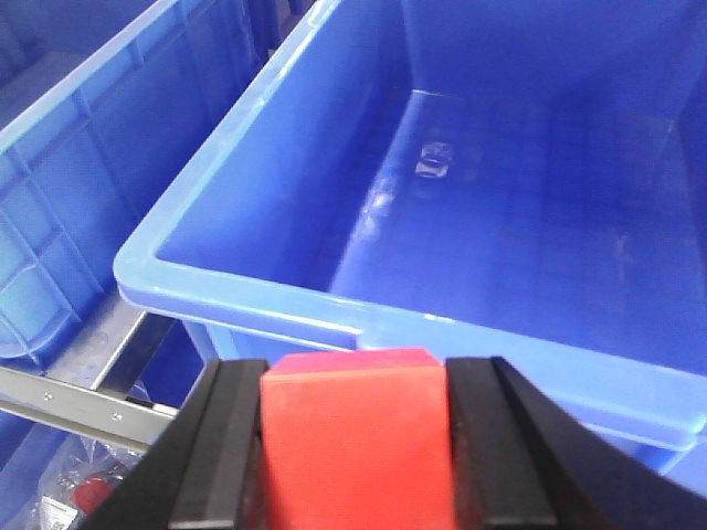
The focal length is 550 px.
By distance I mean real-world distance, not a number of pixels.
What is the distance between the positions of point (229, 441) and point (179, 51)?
439 millimetres

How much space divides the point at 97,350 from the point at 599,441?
0.380 m

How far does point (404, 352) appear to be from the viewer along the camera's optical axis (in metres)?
0.105

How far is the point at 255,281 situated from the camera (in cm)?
23.5

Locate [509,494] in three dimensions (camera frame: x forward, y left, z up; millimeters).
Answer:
(72, -20, -32)

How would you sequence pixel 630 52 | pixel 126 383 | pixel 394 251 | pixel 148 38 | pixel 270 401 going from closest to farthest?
pixel 270 401
pixel 126 383
pixel 148 38
pixel 394 251
pixel 630 52

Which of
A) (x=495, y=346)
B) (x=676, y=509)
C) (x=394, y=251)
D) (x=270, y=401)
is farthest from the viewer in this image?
(x=394, y=251)

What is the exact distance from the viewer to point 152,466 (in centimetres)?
8.0

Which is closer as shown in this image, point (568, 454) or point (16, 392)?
point (568, 454)

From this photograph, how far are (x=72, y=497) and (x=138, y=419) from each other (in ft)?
1.828

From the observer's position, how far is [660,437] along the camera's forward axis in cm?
19.5

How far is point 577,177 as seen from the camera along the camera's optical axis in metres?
0.526

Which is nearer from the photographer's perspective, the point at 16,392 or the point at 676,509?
the point at 676,509

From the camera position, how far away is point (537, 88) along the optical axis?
1.965 ft

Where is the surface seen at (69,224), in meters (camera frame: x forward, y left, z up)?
(0.370, 0.191, 0.015)

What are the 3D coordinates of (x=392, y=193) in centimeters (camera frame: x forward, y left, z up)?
(51.8, -3.8, 5.1)

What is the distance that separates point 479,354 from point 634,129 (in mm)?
470

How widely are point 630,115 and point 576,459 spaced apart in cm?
60.6

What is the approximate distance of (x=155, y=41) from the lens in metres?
0.422

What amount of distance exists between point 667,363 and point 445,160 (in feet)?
0.882

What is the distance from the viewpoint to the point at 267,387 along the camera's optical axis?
0.309 ft

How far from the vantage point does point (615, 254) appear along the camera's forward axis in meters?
0.457

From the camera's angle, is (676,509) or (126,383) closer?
(676,509)
